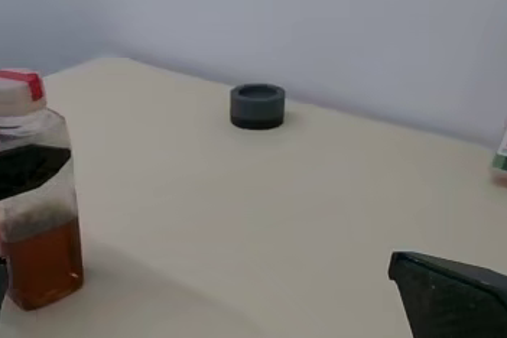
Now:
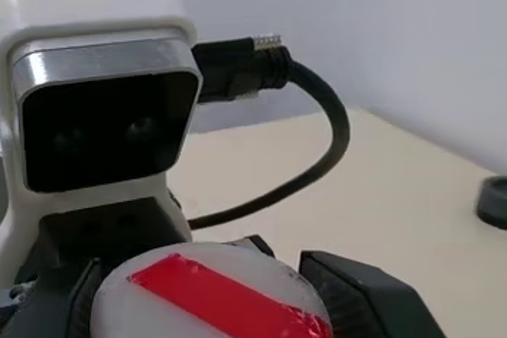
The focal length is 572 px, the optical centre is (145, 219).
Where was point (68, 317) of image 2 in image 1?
on the gripper
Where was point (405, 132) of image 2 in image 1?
[162, 70]
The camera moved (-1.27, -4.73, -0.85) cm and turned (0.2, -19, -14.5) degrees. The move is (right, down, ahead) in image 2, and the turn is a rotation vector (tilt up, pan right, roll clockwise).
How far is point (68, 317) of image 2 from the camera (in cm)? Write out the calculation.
Same point in image 1: it moves with the camera, so can't triangulate
Estimated depth ≈ 7.5 cm
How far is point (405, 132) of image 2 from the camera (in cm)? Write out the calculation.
Same point in image 1: (162, 70)
Lens distortion: small
Corrected for the turn = (162, 70) rotated by (-0.2, 19, 14.5) degrees = (400, 95)
Disparity in y = 95 − 132 = -37 px
Pixels from centre = 95 − 219 = -124 px
Depth = (focal length × move down − pixels from centre × move ahead) ÷ disparity = (572 × (-4.73) − (-124) × (-0.85)) ÷ (-37) = (-2705.56 − 105.4) ÷ (-37) = -2810.96 ÷ (-37) = 76.0 cm
